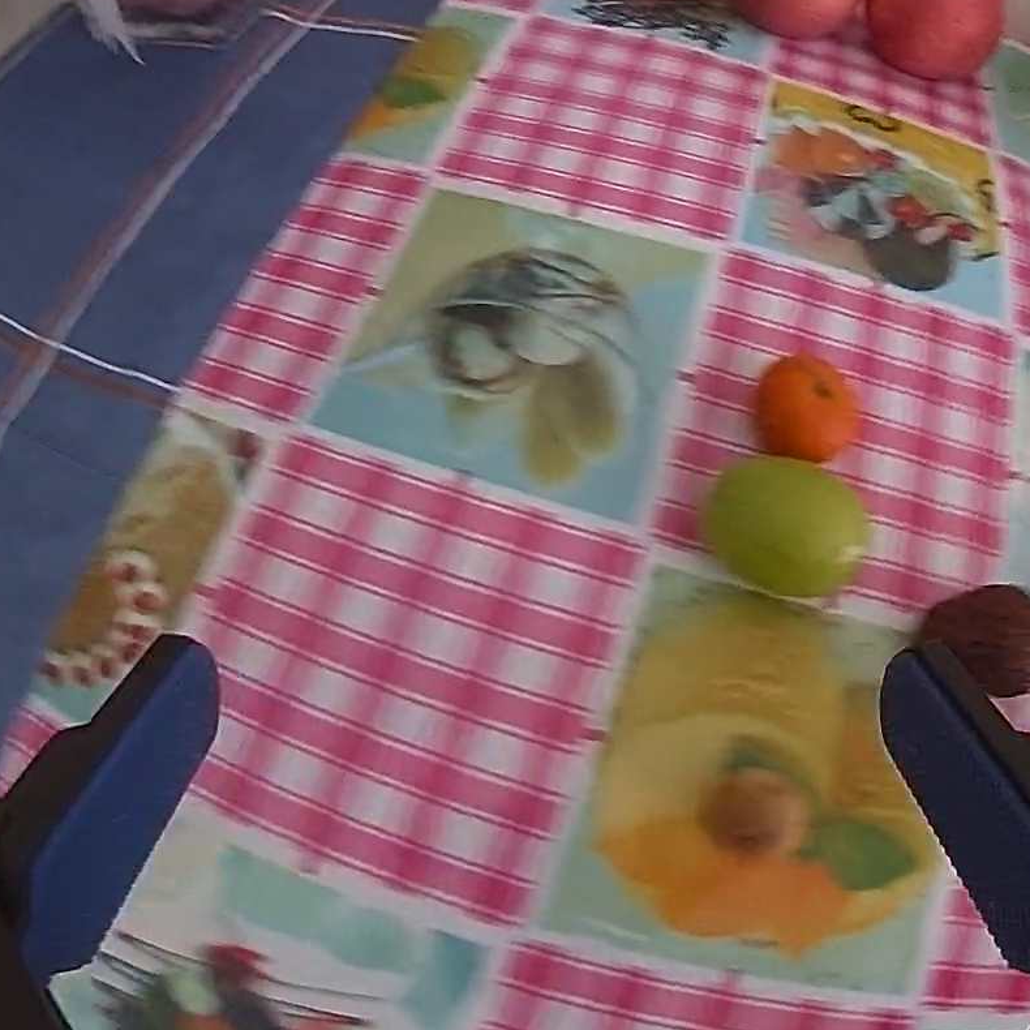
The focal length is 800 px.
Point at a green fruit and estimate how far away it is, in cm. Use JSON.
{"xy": [786, 527], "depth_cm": 21.3}
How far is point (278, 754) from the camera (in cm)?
20.9
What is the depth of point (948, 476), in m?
0.255
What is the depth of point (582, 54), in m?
0.358
